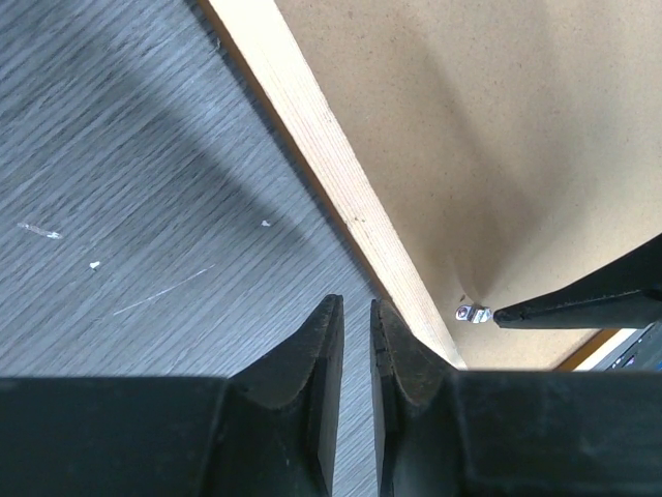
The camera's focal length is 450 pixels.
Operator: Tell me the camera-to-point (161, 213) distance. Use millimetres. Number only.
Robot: 147
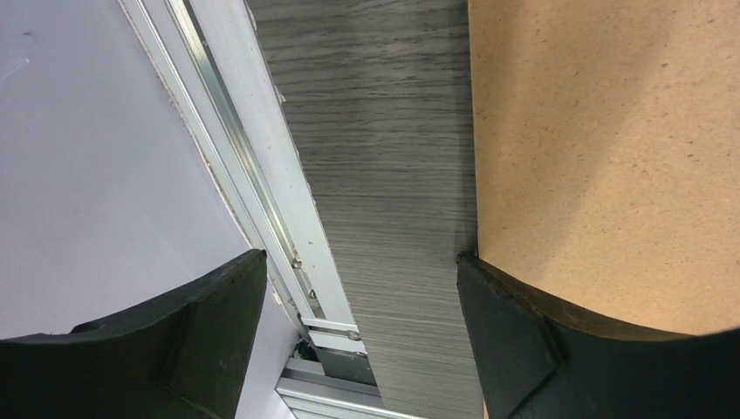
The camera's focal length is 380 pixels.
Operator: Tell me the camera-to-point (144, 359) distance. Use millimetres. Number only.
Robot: 68
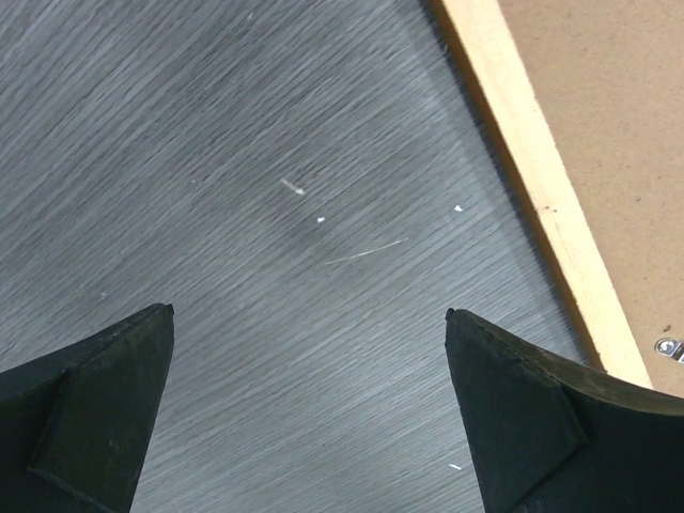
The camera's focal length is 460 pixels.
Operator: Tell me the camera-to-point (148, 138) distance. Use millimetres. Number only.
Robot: 177
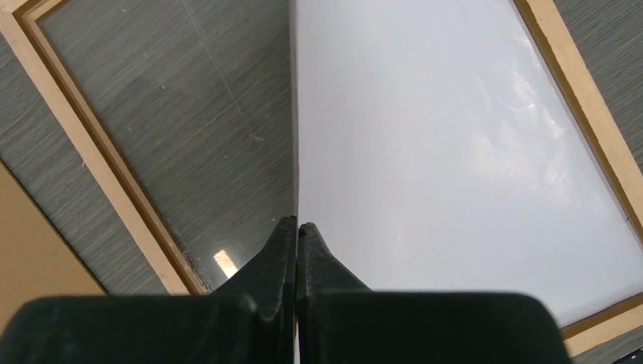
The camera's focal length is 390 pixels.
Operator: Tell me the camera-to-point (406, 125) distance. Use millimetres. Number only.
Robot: 281
